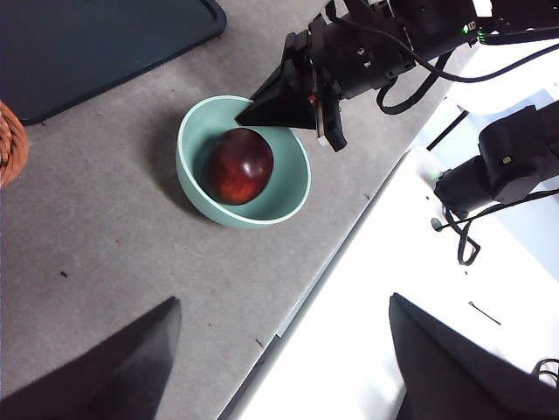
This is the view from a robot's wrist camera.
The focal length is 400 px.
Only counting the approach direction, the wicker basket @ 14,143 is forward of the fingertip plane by 5 inches.
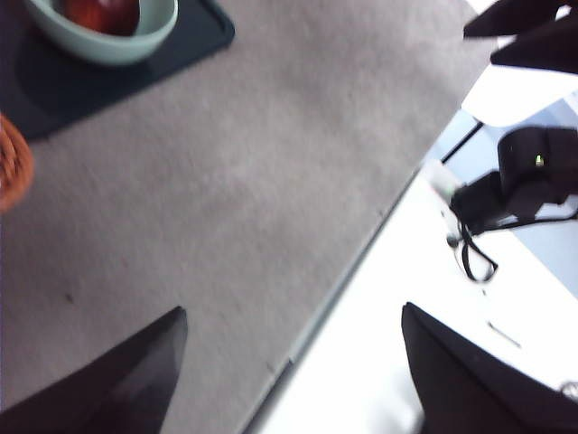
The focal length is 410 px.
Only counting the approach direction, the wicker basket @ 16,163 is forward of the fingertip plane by 5 inches.
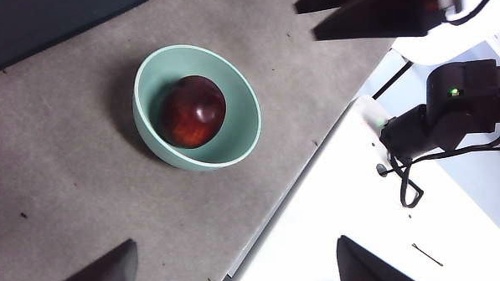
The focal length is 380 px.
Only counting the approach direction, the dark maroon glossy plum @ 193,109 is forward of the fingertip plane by 9 inches.
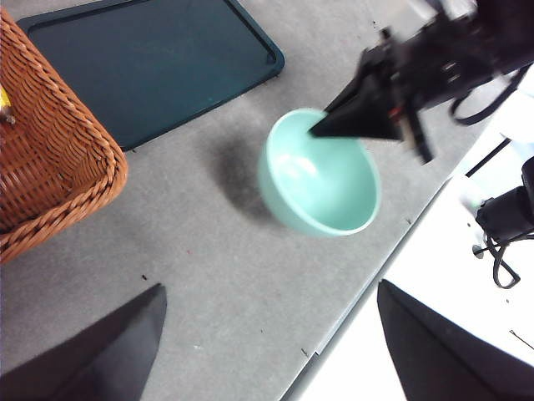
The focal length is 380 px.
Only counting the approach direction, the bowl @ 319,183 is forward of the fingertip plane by 11 inches.
